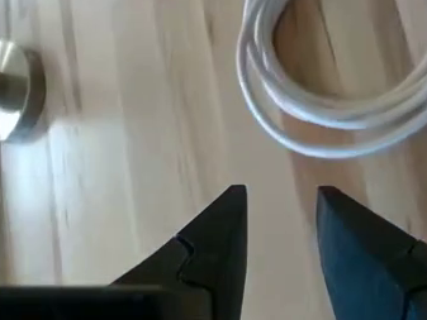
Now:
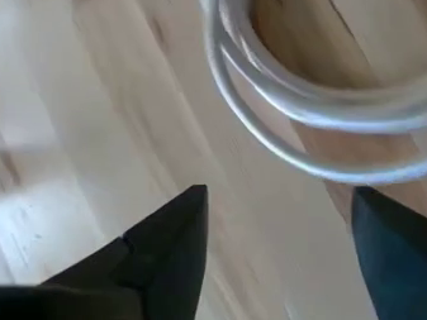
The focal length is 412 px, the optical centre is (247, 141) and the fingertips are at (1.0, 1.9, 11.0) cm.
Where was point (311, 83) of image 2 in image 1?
[299, 87]
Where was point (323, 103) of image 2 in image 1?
[303, 100]
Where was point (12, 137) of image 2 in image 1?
[85, 76]
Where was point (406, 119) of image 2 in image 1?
[353, 122]
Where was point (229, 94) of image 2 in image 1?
[244, 80]
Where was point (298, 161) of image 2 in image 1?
[278, 135]
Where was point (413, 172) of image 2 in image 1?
[343, 151]
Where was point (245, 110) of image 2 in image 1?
[251, 96]
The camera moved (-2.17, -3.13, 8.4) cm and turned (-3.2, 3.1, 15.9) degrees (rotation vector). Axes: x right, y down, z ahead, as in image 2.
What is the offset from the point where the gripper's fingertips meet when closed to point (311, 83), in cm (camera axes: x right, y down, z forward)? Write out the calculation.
In image 1: (299, 87)
Lens distortion: small
Without the rotation = (299, 87) rotated by (3.2, -3.1, -15.9) degrees = (257, 55)
Disparity in x = 257 - 311 = -54 px
Pixels from centre = 257 - 247 = 10 px
Depth = (focal length × move right - pixels from centre × move ahead) / disparity = (412 × (-2.17) - 10 × 8.4) / (-54) = (-894.04 - 84) / (-54) = -978.04 / (-54) = 18.1 cm
Right of the camera = (x - centre x) × depth / focal length = (311 - 247) × 18.1 / 412 = 2.8 cm
Down from the camera = (y - centre y) × depth / focal length = (83 - 141) × 18.1 / 412 = -2.5 cm
Offset = (right, down, depth) - fingertips = (2.8, -2.5, 18.1) - (1.0, 1.9, 11.0) = (1.8, -4.4, 7.1) cm
Between the fingers? no
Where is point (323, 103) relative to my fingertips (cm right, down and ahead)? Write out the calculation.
In image 1: (303, 100)
Lens distortion: small
Without the rotation = (303, 100) rotated by (3.2, -3.1, -15.9) degrees = (265, 66)
Disparity in x = 265 - 323 = -58 px
Pixels from centre = 265 - 247 = 18 px
Depth = (focal length × move right - pixels from centre × move ahead) / disparity = (412 × (-2.17) - 18 × 8.4) / (-58) = (-894.04 - 151.2) / (-58) = -1045.24 / (-58) = 18.0 cm
Right of the camera = (x - centre x) × depth / focal length = (323 - 247) × 18.0 / 412 = 3.3 cm
Down from the camera = (y - centre y) × depth / focal length = (103 - 141) × 18.0 / 412 = -1.7 cm
Offset = (right, down, depth) - fingertips = (3.3, -1.7, 18.0) - (1.0, 1.9, 11.0) = (2.3, -3.6, 7.0) cm
Between the fingers? no
